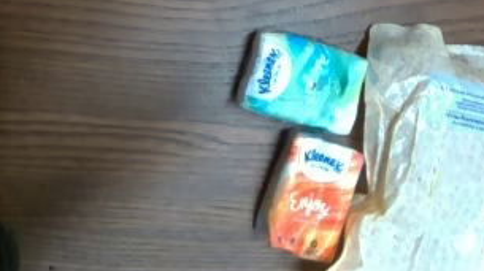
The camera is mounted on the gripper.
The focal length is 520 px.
**Not the length, the width: how wide is the orange packet near [321, 165]? Round it.**
Just about 5 centimeters.

**Please estimate the real-world length of the teal packet near [303, 78], taking its longest visible dimension. Round it.**
About 8 centimeters.

**What's the actual width across the teal packet near [303, 78]? Round it.**
Around 5 centimeters, I'd say.

